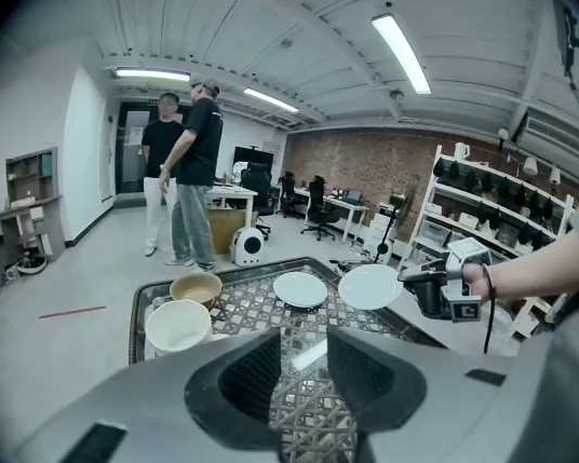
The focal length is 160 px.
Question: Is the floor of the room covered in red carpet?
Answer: No, the floor is a plain, pale grey surface.

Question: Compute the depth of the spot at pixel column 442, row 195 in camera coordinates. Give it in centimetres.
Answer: 209 cm.

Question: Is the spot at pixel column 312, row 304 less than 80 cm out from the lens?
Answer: Yes.

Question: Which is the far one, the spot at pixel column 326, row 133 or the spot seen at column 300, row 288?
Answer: The spot at pixel column 326, row 133.

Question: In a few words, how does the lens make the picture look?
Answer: Wide-angle, with curved distortion

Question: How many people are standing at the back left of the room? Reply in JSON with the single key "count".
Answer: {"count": 2}

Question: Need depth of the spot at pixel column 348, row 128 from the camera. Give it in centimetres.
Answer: 353 cm.

